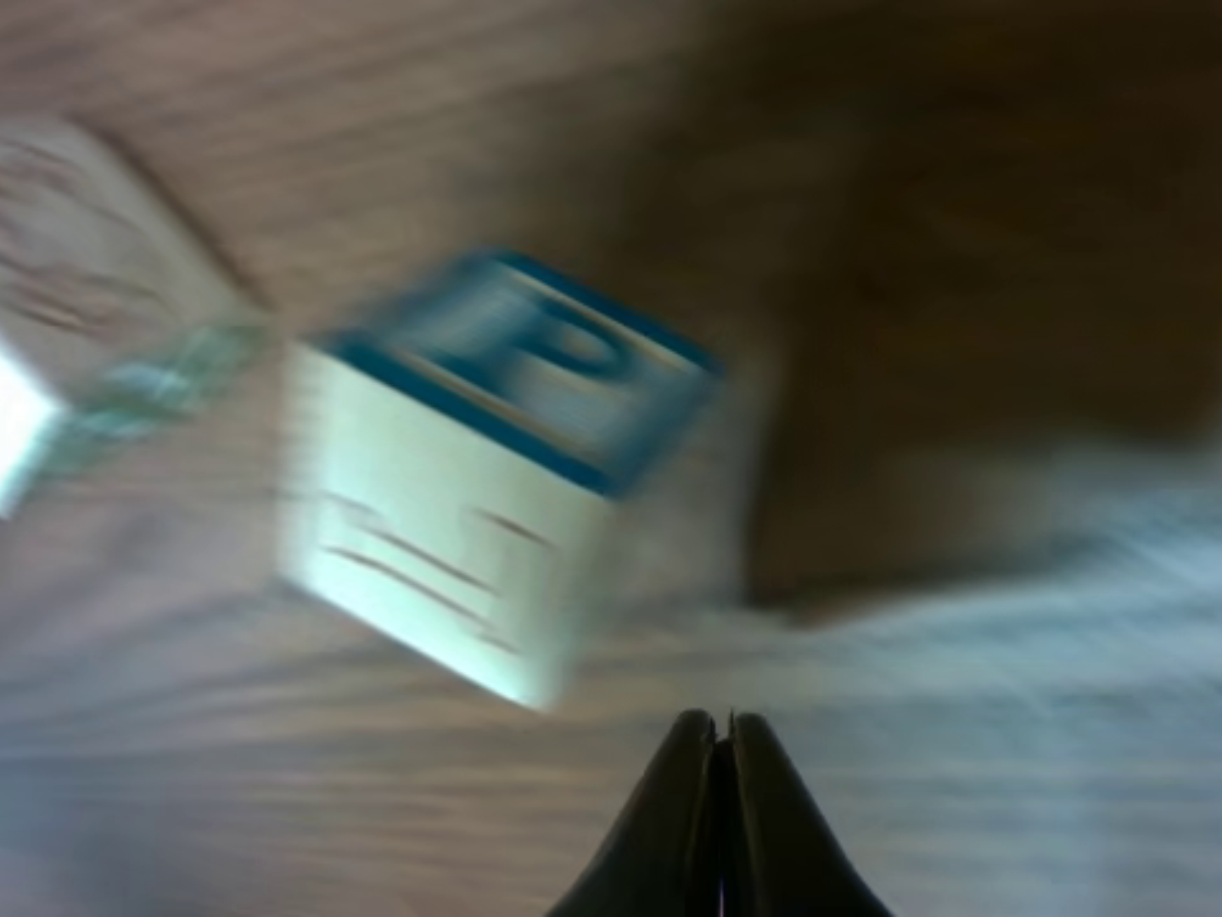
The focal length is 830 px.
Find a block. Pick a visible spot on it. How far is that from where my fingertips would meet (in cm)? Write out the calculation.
Where the fingertips would meet: at (716, 758), depth: about 9.5 cm
Block: at (497, 406), depth: about 7.1 cm
Forward = object depth - fingertip depth = 7.1 - 9.5 = -2.4 cm
Right of the fingertips: about -1.9 cm
Down from the fingertips: about -3.9 cm
Total distance = sqrt(forward^2 + right^2 + down^2) = sqrt((-2.4)^2 + (-1.9)^2 + (-3.9)^2) = 5.0 cm
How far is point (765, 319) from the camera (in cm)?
8.7
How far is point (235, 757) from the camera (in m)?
0.18
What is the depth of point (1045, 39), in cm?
6.7
